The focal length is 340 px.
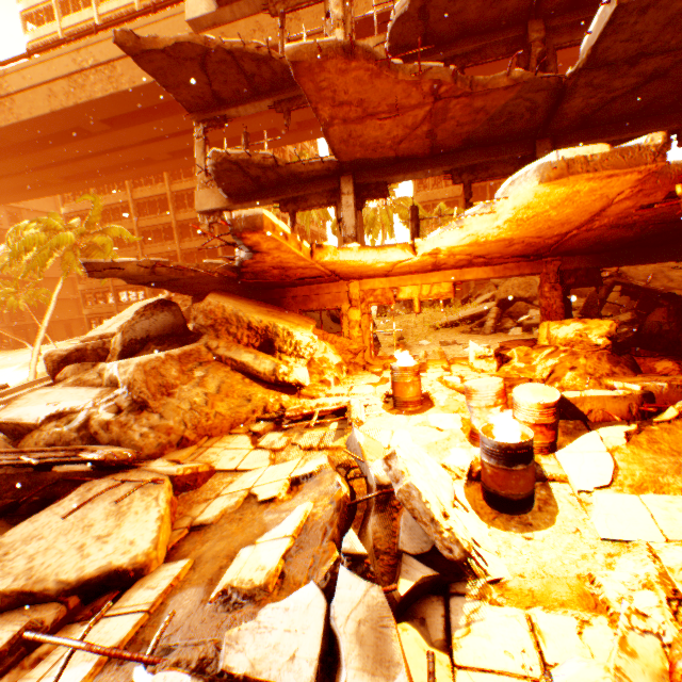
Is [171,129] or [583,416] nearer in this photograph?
[583,416]

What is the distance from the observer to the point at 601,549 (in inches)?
124

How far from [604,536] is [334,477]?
2.68 m

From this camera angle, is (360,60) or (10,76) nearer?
(360,60)

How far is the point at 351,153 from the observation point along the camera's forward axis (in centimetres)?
866

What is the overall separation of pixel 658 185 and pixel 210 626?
272 inches

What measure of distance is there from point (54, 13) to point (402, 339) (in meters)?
52.3

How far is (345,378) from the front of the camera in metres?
8.41

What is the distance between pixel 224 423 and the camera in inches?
258

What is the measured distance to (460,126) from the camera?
782 centimetres

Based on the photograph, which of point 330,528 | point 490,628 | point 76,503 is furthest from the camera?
point 76,503

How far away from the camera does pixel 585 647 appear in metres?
2.23

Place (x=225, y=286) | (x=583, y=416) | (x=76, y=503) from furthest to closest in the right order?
(x=225, y=286)
(x=583, y=416)
(x=76, y=503)

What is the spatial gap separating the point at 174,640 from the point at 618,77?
1050cm

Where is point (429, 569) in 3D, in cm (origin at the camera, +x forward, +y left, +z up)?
(271, -71, -182)

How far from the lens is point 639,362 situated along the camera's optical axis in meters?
6.30

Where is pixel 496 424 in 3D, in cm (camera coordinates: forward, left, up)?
(404, -184, -99)

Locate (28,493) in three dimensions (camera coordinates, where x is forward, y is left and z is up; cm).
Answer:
(435, 399, -195)

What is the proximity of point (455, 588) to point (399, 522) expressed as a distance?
641 mm

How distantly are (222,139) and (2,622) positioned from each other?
3137 centimetres

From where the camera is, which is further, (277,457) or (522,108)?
(522,108)

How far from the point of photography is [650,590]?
250cm

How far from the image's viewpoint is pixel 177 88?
9.89 m
